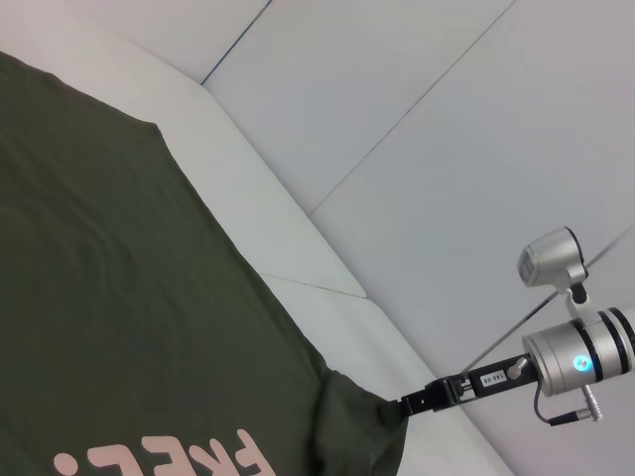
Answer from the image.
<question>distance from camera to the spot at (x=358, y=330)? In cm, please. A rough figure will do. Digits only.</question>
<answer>80</answer>
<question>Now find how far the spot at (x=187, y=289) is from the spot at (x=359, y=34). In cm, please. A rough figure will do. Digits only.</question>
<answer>69</answer>
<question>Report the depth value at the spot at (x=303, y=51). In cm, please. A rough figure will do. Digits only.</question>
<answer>111</answer>
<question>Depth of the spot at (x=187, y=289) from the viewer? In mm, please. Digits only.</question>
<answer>536</answer>
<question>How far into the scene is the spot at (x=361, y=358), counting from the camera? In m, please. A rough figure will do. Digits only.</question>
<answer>0.73</answer>
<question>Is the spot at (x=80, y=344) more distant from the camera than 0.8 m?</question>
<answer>no</answer>
